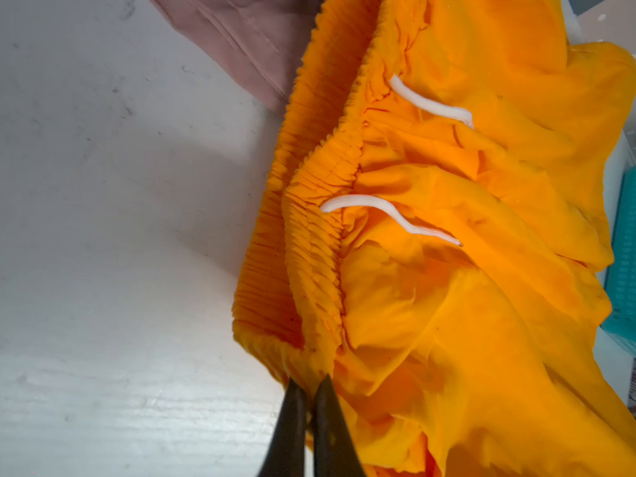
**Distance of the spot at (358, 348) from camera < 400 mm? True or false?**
True

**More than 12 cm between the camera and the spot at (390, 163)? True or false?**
True

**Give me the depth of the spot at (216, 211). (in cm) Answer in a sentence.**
In camera coordinates, the spot at (216, 211) has a depth of 13.9 cm.

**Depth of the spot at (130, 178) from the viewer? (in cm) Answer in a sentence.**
The spot at (130, 178) appears at a camera distance of 11.8 cm.

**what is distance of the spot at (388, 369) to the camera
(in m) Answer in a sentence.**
The z-distance from the camera to the spot at (388, 369) is 0.141 m.

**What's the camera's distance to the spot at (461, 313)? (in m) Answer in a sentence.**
The camera is separated from the spot at (461, 313) by 0.191 m.

